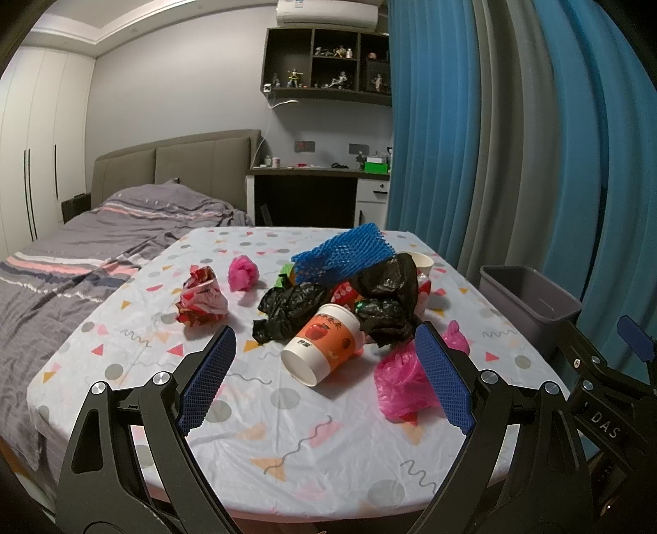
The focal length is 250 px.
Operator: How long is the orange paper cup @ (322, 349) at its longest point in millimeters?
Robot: 99
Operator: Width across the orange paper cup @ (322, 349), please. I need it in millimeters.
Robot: 59
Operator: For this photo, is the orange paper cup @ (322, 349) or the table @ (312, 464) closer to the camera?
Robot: table
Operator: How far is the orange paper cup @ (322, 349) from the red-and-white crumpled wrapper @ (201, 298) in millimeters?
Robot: 189
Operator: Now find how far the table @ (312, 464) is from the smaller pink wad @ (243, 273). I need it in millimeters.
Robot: 318
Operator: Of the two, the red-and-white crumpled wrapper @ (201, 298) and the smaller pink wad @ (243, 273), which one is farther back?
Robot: smaller pink wad
